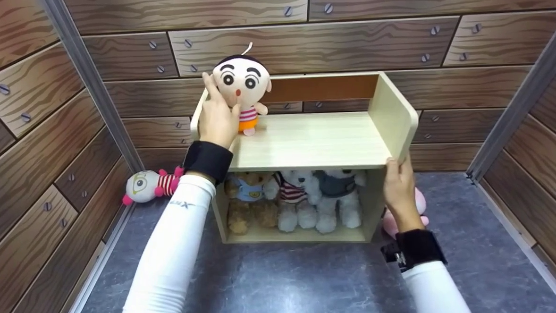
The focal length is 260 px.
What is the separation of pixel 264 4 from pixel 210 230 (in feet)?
2.049

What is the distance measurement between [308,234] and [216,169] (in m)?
0.423

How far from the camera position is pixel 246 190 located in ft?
2.339

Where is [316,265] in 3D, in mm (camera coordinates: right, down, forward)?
(98, 281, 674)

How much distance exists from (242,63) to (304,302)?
549 millimetres

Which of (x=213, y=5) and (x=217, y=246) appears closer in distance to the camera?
(x=213, y=5)

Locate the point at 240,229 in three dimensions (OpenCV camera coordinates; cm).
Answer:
(-10.6, 20.0, 70.2)

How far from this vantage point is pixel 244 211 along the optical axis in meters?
0.730

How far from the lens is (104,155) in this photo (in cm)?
76.9

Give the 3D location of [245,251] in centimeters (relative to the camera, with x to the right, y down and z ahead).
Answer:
(-9.1, 26.0, 69.9)

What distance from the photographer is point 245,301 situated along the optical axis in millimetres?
603

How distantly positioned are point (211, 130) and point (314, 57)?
39.1cm

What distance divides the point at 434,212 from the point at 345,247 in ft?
1.006

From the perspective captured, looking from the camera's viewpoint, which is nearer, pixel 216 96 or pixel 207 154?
pixel 207 154

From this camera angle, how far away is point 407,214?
48.0 centimetres

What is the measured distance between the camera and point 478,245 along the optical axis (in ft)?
2.356

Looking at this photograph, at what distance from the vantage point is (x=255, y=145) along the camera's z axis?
57.9 cm

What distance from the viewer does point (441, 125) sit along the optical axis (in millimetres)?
828

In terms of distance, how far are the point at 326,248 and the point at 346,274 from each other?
0.266 feet

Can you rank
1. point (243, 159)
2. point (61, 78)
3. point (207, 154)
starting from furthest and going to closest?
point (61, 78), point (243, 159), point (207, 154)

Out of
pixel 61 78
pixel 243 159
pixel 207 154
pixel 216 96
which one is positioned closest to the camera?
pixel 207 154

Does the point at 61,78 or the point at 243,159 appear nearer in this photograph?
the point at 243,159

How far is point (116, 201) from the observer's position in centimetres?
82.5
